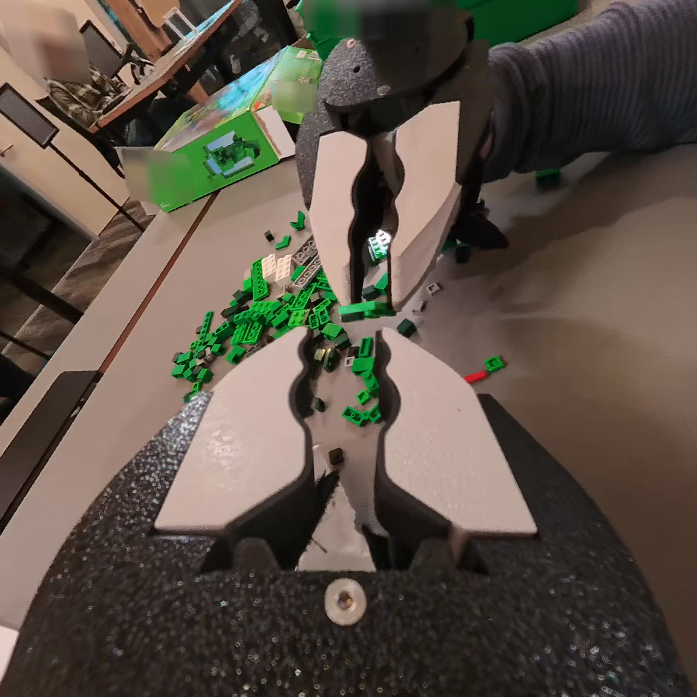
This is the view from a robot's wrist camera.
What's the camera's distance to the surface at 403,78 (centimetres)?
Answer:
Roughly 16.4cm.
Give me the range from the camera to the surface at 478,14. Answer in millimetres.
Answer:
Roughly 388mm.
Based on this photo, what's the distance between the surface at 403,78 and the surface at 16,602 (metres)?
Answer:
Roughly 0.441m.
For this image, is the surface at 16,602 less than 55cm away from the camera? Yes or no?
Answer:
Yes.
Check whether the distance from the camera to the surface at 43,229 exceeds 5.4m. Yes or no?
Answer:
No.
